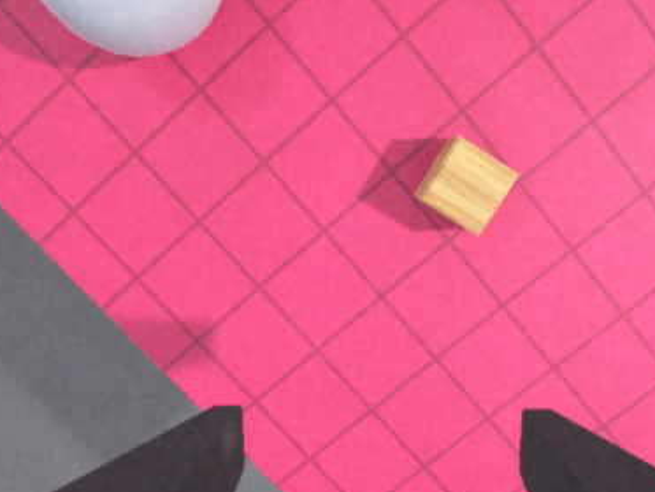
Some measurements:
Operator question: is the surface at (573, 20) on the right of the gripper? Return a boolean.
True
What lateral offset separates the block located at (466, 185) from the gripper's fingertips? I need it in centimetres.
Right by 3.2 centimetres
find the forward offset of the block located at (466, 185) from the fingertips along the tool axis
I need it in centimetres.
8.8 centimetres
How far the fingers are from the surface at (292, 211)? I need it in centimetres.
13.1 centimetres
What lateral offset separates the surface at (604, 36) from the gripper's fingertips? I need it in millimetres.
Right by 90 millimetres
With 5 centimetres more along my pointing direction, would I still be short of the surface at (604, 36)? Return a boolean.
True
